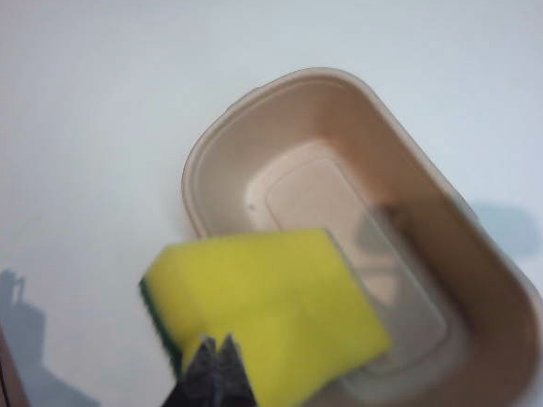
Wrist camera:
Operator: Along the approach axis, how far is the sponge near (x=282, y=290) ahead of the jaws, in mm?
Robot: 67 millimetres.
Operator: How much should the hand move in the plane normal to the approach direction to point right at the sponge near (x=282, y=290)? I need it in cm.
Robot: 1.9 centimetres right and 5.1 centimetres down.
